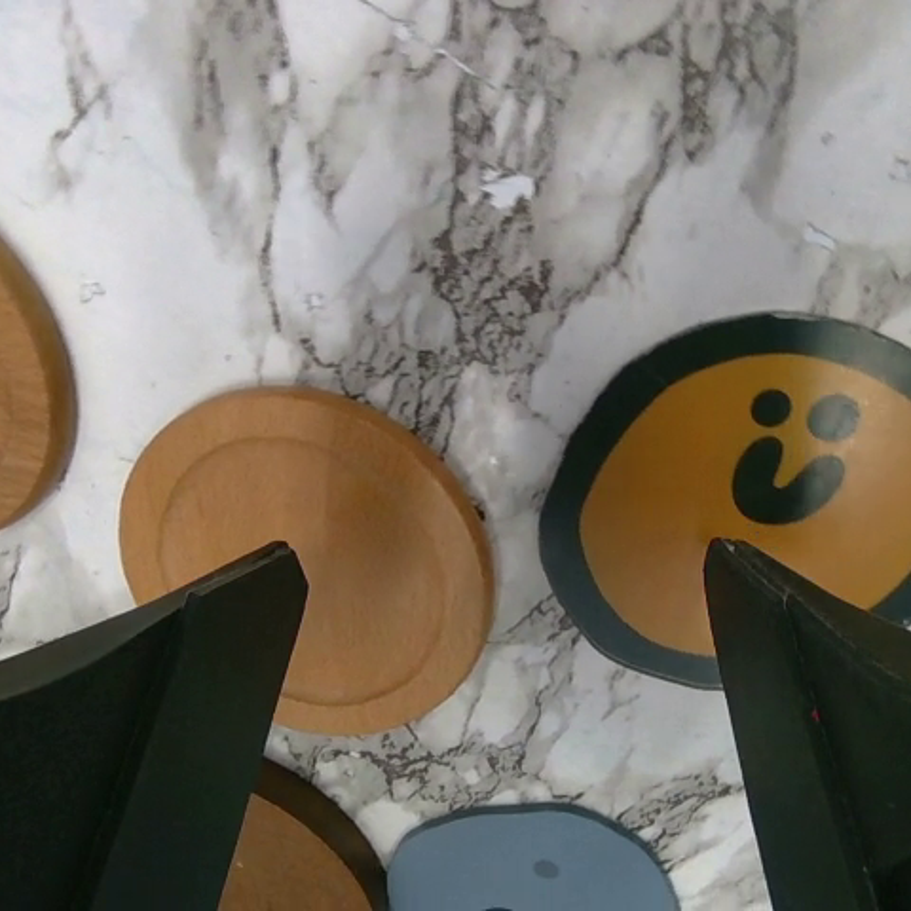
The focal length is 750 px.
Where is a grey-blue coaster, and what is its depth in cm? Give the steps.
Pixel: (522, 864)
Edge pixels: (391, 856), (655, 856)
Size in the image = 655 - 391 = 264 px
True size ≈ 7.3 cm
Depth = focal length · true size / size in the image = 750 · 7.3 / 264 = 20.7 cm
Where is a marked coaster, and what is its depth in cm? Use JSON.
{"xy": [767, 498], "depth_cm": 15.3}
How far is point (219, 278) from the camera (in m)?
0.15
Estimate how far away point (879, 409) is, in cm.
14.3
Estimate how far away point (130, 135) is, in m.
0.14
